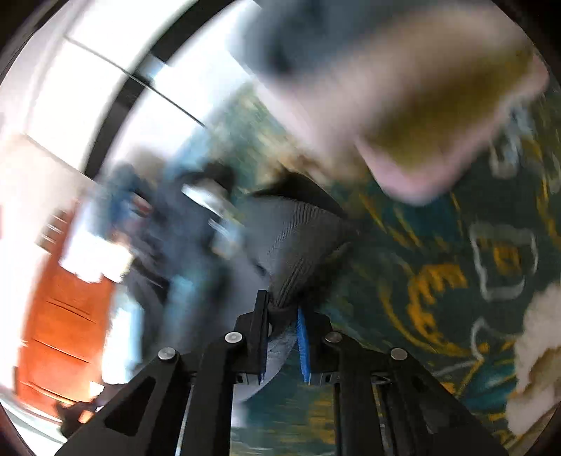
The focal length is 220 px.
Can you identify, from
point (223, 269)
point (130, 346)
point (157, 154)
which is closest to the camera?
point (223, 269)

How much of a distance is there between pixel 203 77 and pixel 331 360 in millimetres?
1773

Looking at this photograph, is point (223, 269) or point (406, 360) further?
point (223, 269)

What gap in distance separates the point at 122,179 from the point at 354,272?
145.6 centimetres

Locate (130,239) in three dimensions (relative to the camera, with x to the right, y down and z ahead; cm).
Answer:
(-85.7, -1.2, 102.3)

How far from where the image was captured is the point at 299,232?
0.451 feet

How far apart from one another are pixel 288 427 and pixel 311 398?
1.40 inches

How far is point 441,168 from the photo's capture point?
4.80 inches

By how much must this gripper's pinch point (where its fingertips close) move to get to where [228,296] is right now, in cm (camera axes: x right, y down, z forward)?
(-6.7, 3.4, 13.8)

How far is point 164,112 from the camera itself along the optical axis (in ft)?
4.25

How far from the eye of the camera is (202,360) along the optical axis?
6.4cm

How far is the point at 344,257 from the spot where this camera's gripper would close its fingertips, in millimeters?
79

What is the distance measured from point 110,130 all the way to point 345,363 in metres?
2.13

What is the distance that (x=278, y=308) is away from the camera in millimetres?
111

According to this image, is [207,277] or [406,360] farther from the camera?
[207,277]

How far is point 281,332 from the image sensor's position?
113 mm

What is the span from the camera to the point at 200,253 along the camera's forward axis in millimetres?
353

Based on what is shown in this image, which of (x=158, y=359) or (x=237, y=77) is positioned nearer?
(x=158, y=359)

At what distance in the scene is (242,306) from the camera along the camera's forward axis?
0.24 meters

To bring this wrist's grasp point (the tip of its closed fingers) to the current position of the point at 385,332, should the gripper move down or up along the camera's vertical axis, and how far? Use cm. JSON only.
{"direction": "down", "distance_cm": 2.7}

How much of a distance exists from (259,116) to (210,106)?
42.26 inches

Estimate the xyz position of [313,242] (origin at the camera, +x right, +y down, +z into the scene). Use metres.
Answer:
(0.021, 0.001, 0.132)

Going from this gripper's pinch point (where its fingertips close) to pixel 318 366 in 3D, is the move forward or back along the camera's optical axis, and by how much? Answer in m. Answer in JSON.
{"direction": "back", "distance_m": 0.062}

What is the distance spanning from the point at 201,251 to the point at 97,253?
1.03 m

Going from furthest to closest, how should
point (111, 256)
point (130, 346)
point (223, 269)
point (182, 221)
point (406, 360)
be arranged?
point (111, 256)
point (130, 346)
point (182, 221)
point (223, 269)
point (406, 360)

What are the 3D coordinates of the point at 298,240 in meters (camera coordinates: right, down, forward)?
(0.012, -0.001, 0.134)

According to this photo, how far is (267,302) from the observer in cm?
10.8
